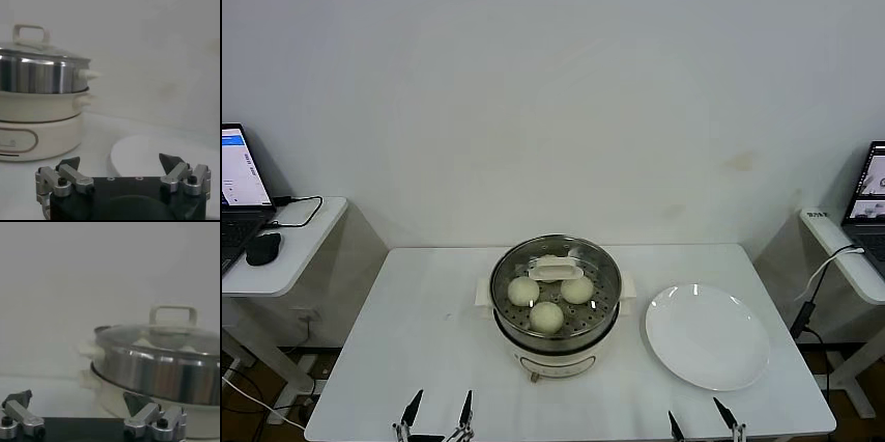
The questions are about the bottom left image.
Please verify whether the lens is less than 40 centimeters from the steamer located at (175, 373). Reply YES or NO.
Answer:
YES
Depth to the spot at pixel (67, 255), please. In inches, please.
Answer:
28.5 inches
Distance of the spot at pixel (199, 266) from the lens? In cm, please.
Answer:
80.0 centimeters
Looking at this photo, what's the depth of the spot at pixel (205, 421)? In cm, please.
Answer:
35.1 centimeters
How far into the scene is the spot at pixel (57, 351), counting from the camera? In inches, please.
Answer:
30.5 inches
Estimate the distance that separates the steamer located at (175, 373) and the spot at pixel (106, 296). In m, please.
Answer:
0.475 meters
